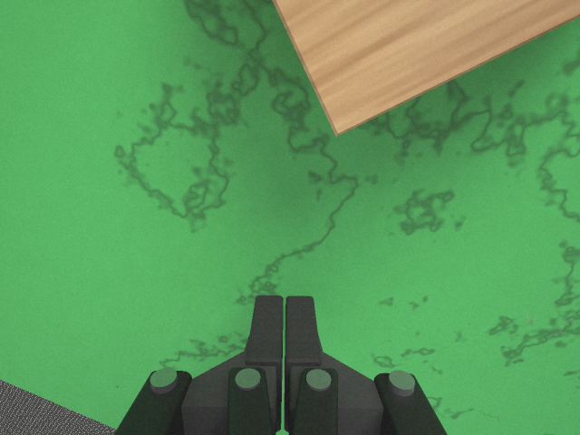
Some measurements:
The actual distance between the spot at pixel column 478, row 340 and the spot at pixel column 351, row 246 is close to five centimetres.
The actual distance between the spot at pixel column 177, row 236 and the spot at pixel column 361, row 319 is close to six centimetres.
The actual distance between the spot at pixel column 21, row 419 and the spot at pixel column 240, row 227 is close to two hundred forty-five centimetres.
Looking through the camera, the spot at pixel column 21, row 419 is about one hundred seventy-nine centimetres away.
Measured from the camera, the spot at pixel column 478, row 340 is ten centimetres away.
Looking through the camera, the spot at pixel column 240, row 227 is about nine centimetres away.
